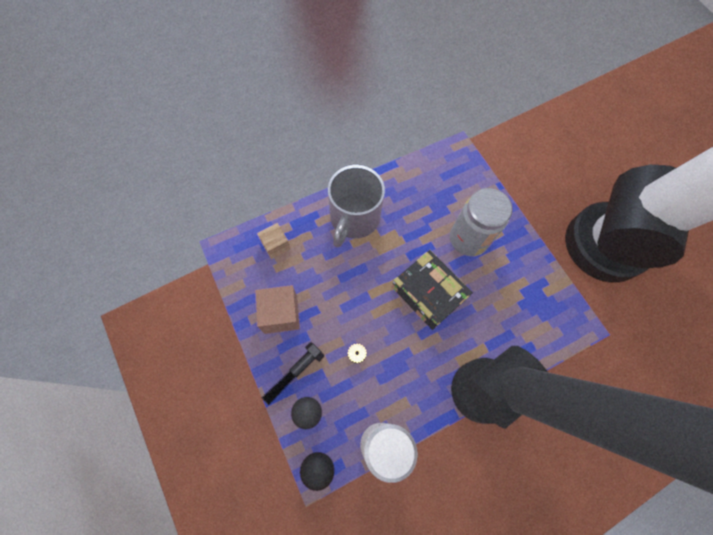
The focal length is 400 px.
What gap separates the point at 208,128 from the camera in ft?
5.656

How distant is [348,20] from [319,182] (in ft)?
3.040

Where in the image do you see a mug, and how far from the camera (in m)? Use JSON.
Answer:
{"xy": [355, 198], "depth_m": 0.647}

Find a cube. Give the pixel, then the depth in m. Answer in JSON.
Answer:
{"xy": [277, 309], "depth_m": 0.533}

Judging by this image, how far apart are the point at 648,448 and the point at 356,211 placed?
47.1 centimetres

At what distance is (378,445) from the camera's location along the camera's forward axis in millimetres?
401

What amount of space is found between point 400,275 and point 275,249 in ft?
0.608

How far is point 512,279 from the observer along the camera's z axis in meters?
0.608

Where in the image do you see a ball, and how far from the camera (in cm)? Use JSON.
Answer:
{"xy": [306, 413], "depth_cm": 49.8}

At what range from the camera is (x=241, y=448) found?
0.520 m

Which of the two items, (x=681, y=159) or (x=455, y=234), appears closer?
(x=455, y=234)

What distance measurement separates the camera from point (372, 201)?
64.5 centimetres

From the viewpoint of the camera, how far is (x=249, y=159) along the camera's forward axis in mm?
1675

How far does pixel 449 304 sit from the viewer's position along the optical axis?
558mm

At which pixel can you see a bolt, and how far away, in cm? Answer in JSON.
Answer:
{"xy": [294, 372], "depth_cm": 53.4}

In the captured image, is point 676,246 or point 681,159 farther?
point 681,159

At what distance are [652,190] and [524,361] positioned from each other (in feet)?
0.896

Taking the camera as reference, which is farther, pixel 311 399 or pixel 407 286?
pixel 407 286

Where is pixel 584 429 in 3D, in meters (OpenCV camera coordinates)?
(0.176, 0.125, 0.312)

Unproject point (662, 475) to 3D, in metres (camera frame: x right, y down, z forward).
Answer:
(0.395, 0.269, 0.520)

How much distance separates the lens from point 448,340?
57.4 centimetres
